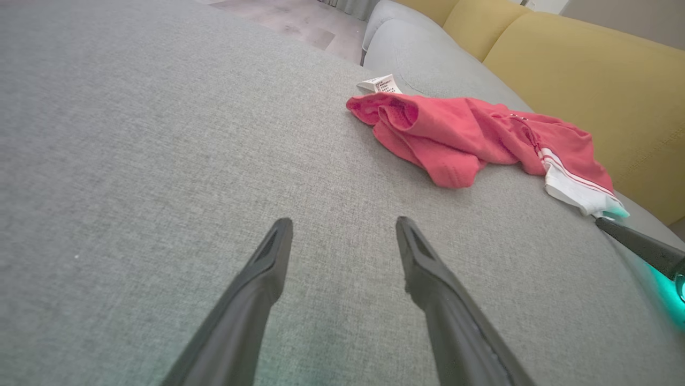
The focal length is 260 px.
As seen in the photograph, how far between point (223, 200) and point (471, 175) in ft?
0.558

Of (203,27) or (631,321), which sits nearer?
(631,321)

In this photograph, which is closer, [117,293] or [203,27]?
[117,293]

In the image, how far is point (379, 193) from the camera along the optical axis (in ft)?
0.592

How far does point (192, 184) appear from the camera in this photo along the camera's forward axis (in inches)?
5.41

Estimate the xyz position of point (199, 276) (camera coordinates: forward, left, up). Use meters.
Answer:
(0.114, 0.062, -0.032)

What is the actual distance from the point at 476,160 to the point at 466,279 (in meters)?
0.098

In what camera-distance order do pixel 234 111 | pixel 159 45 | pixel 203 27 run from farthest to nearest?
pixel 203 27
pixel 159 45
pixel 234 111

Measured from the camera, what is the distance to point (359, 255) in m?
0.146

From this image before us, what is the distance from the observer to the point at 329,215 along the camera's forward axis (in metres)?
0.155

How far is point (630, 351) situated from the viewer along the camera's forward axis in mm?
171

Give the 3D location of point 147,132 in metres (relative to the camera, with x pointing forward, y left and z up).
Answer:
(0.147, 0.112, 0.041)

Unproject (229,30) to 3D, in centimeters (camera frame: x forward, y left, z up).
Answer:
(29.3, 12.9, 19.9)

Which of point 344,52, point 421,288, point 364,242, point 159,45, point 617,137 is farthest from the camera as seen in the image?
point 344,52

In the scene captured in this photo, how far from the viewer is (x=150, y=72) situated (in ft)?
0.599

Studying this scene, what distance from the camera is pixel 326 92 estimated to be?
0.823ft

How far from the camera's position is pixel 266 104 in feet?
0.665

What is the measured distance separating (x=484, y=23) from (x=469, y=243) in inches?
77.95

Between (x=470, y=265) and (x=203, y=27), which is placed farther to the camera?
(x=203, y=27)

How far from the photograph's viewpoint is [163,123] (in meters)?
0.156

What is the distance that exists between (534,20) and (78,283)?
5.483 ft

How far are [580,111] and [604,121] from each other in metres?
0.093

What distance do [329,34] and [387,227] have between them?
2.279 metres
